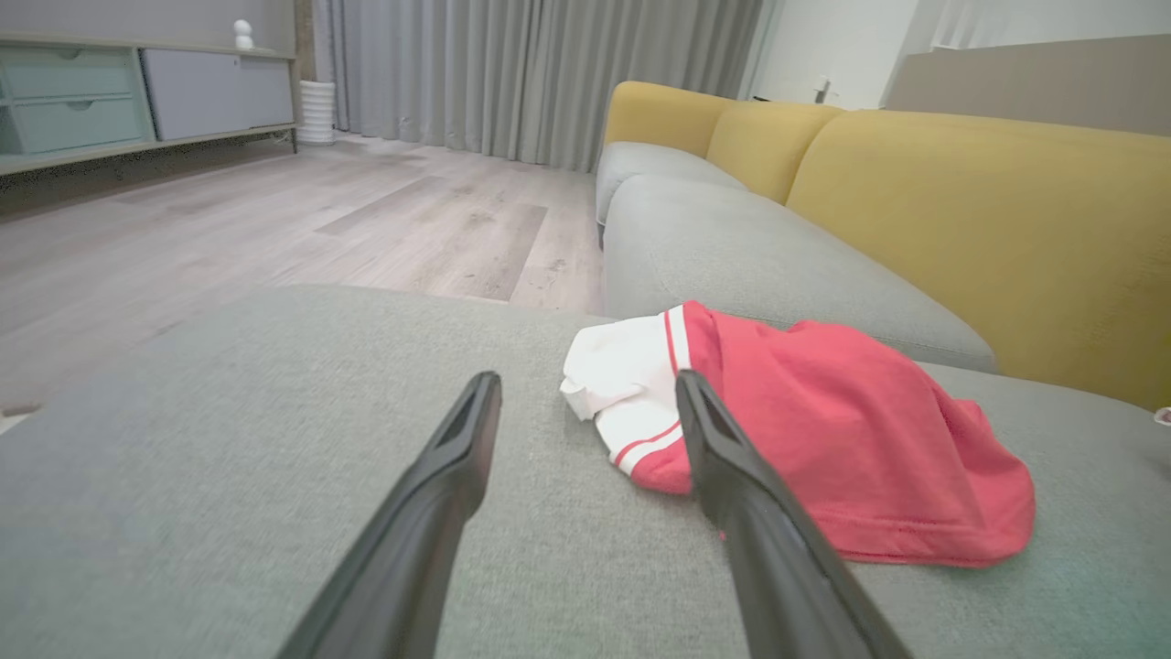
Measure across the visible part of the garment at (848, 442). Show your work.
Real size ≈ 28.8 cm
Opposite edges: (572, 346), (1034, 508)
Size in pixels = √((1034 - 572)² + (508 - 346)²) = 490 px
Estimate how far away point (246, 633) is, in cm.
15.6
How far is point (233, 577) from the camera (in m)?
0.17
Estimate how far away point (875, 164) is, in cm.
112.0
